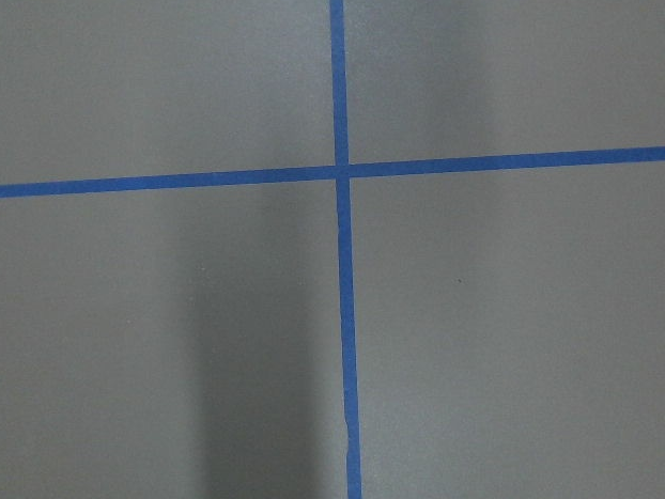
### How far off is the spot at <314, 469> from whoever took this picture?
0.359m

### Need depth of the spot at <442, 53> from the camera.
0.360m

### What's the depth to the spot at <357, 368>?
0.359m

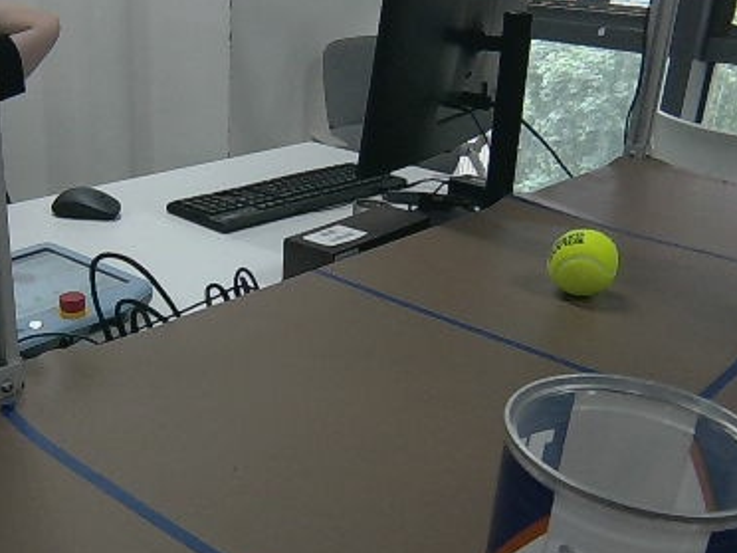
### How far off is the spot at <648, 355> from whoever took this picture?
0.836m

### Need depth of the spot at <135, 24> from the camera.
2.646m

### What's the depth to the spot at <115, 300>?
1.022m

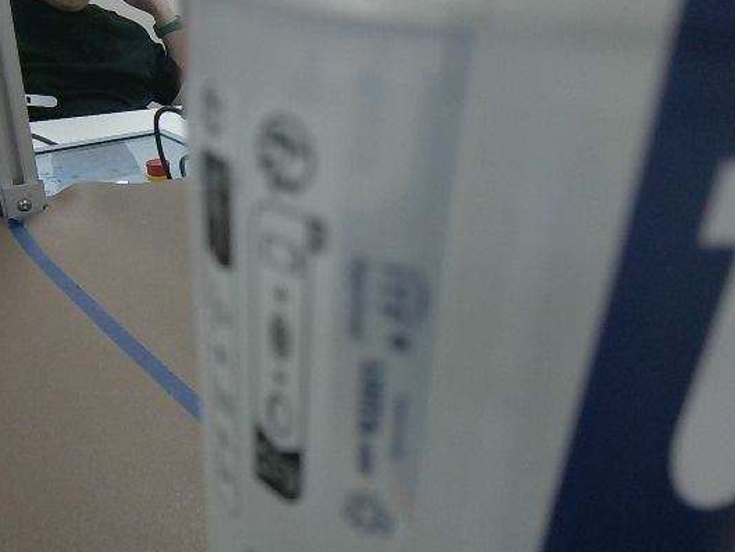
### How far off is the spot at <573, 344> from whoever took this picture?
0.073m

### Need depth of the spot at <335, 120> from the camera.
0.077m

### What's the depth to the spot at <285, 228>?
0.084m

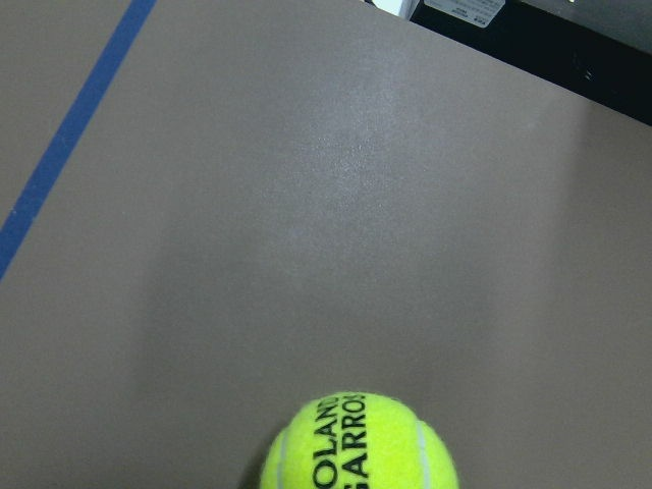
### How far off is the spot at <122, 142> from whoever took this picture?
0.211m

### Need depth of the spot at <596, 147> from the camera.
0.258m

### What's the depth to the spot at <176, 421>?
0.191m

